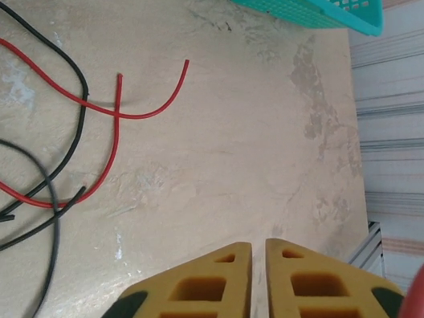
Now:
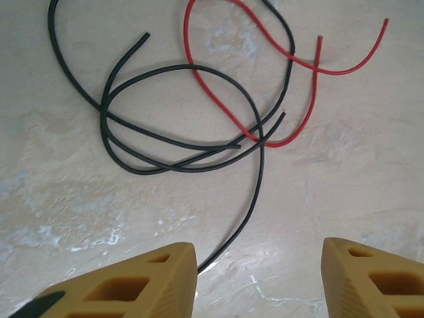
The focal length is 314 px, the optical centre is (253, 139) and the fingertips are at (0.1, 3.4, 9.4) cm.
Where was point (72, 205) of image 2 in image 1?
out of view
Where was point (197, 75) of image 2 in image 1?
out of view
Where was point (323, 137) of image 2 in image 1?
[133, 183]
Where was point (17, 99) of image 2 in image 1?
out of view
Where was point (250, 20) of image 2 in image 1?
[19, 60]
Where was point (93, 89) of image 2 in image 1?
out of view
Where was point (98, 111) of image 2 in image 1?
out of view
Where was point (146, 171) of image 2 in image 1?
out of view
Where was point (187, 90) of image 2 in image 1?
out of view
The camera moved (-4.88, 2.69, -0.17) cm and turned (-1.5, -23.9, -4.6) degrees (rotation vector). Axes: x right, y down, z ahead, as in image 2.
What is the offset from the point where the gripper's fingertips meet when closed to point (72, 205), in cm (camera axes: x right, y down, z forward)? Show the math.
In image 1: out of view, so can't triangulate
Depth by eye ≈ 18.4 cm
Right of the camera ≈ -10.7 cm
Down from the camera ≈ 4.0 cm
From the fingertips = (right, down, depth) - fingertips = (-10.7, 4.0, 18.4) - (0.1, 3.4, 9.4) = (-10.8, 0.6, 9.0) cm
Between the fingers? no
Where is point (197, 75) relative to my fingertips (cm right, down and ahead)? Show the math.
In image 1: out of view, so can't triangulate
Depth by eye ≈ 21.6 cm
Right of the camera = (x - centre x) · depth / focal length = (197 - 253) · 21.6 / 314 = -3.9 cm
Down from the camera = (y - centre y) · depth / focal length = (75 - 139) · 21.6 / 314 = -4.4 cm
From the fingertips = (right, down, depth) - fingertips = (-3.9, -4.4, 21.6) - (0.1, 3.4, 9.4) = (-4.0, -7.8, 12.2) cm
Between the fingers? no
